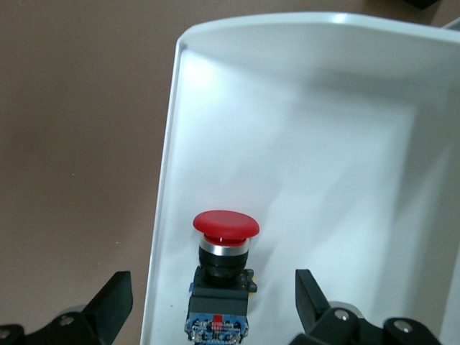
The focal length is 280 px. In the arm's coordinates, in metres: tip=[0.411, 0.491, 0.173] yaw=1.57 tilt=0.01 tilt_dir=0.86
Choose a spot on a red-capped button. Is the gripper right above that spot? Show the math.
Red-capped button: pixel (232, 226)
Where the gripper would land: (215, 253)
Gap right in the image ~ 0.012 m
Gap up in the image ~ 0.019 m
Image right, in the arm's axes = (cos(yaw), sin(yaw)) = (cos(1.57), sin(1.57)) = (0.001, 1.000)
Image up, in the arm's axes = (-sin(yaw), cos(yaw)) = (-1.000, 0.001)
Move = gap right * image right + gap up * image up = 0.012 * (0.001, 1.000) + 0.019 * (-1.000, 0.001) = (-0.019, 0.012) m
New position = tip + move = (0.411, 0.491) + (-0.019, 0.012) = (0.392, 0.503) m
Distance to move = sqrt((-0.019)**2 + 0.012**2) = 0.022 m
Lined up (within 0.02 m)? 0.022 >= 0.02, so no
